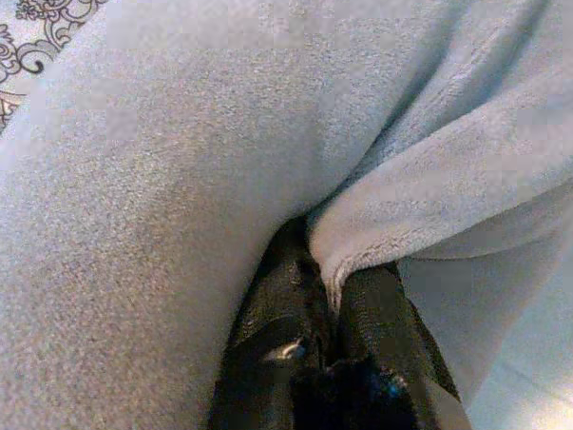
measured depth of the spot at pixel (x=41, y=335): 55 mm
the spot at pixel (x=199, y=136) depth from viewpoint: 67 mm
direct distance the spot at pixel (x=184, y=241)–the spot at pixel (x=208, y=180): 11 mm
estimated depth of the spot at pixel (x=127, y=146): 65 mm
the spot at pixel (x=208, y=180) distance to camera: 66 mm
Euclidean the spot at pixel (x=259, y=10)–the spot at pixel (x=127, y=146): 37 mm
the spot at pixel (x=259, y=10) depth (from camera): 76 mm
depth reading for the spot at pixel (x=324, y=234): 76 mm
